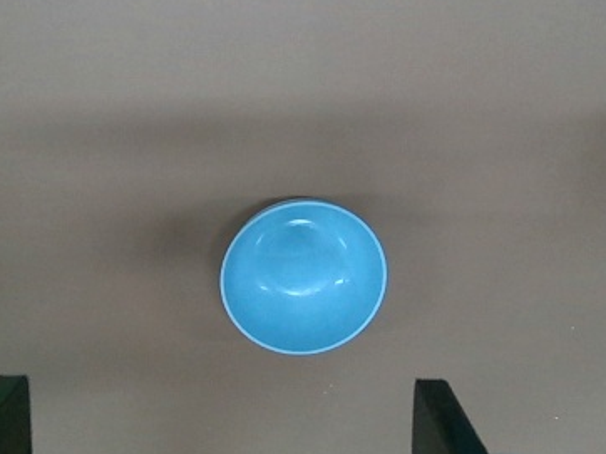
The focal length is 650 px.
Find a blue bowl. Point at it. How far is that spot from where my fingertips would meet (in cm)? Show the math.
Where the fingertips would meet: pixel (225, 391), depth ≈ 16.4 cm
Blue bowl: pixel (303, 277), depth ≈ 56.8 cm
Forward = object depth - fingertip depth = 56.8 - 16.4 = 40.4 cm
Right of the fingertips ≈ 4.3 cm
Down from the fingertips ≈ 5.2 cm
Distance = √(forward² + right² + down²) = √(40.4² + 4.3² + 5.2²) = 41.0 cm
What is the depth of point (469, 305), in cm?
59.6
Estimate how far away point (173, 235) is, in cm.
55.9
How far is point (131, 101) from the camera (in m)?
0.528
